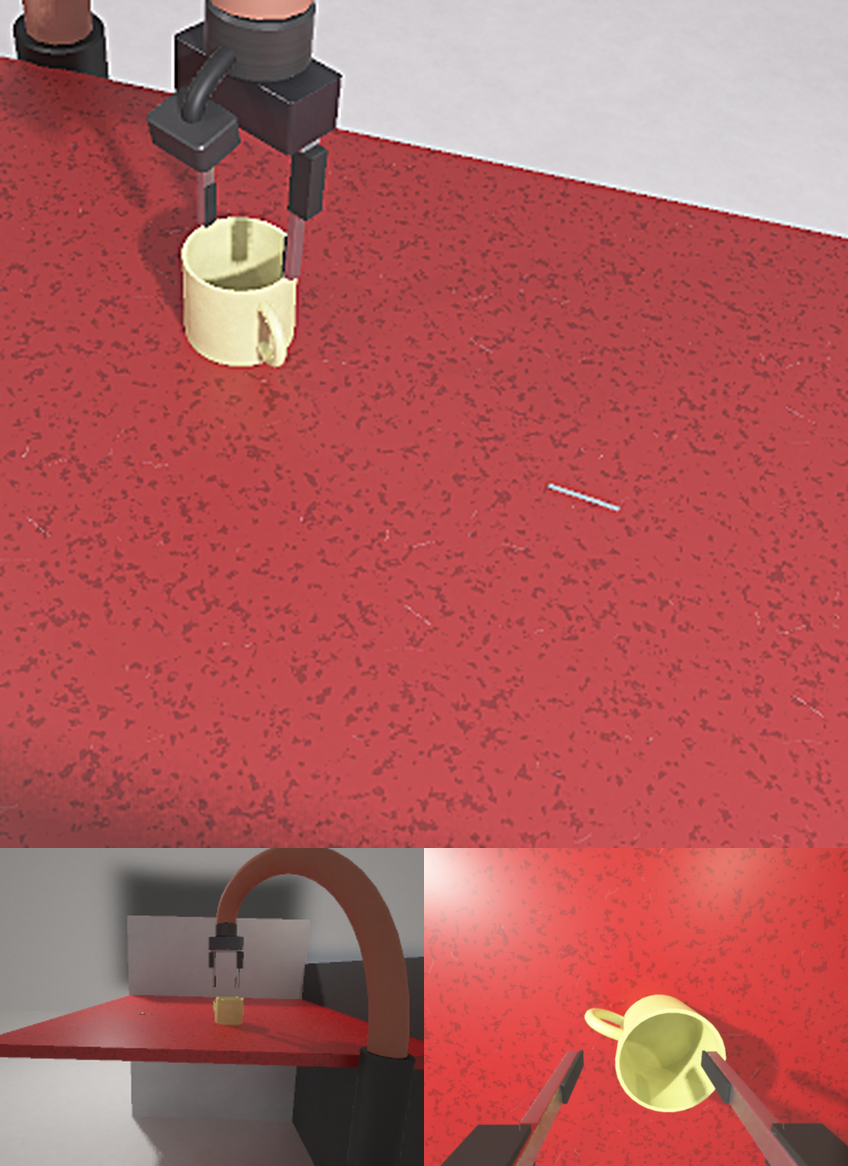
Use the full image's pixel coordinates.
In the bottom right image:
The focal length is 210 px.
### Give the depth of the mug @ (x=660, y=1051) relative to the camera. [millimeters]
253 millimeters.

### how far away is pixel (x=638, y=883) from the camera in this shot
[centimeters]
22.1 centimeters.

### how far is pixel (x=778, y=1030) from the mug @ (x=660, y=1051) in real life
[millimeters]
142 millimeters.

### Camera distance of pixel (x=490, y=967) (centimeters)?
23.4 centimeters.

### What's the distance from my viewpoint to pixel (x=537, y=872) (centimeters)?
21.7 centimeters.

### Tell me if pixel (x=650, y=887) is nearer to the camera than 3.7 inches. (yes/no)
No.

